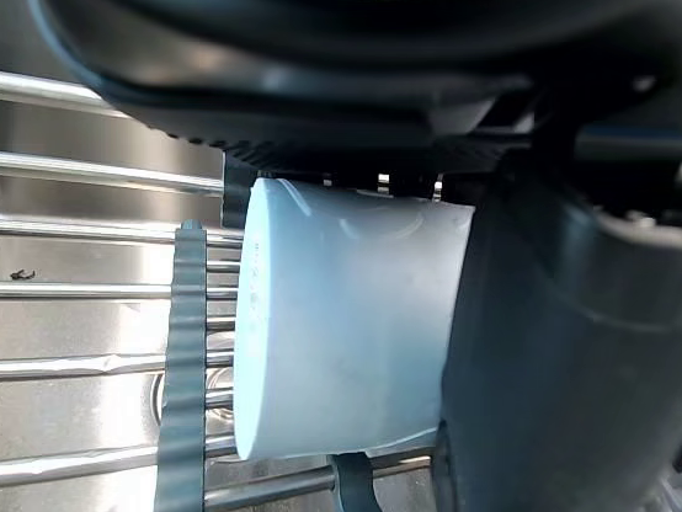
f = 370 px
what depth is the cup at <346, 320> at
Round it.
That's 7 centimetres.
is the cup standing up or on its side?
It's on its side.
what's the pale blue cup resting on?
It's resting on a rack of metal bars.
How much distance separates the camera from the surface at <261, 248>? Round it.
Maybe 8 centimetres.
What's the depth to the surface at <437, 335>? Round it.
7 centimetres or so.
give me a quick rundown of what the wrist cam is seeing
A pale blue cup is lying on a rack of shiny metal bars, with a metal surface below that looks like a sink. Dark gripper parts cover the top and right of the view. A grey ridged strip runs across the bars to the left of the cup.
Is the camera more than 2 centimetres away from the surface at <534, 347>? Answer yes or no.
Yes
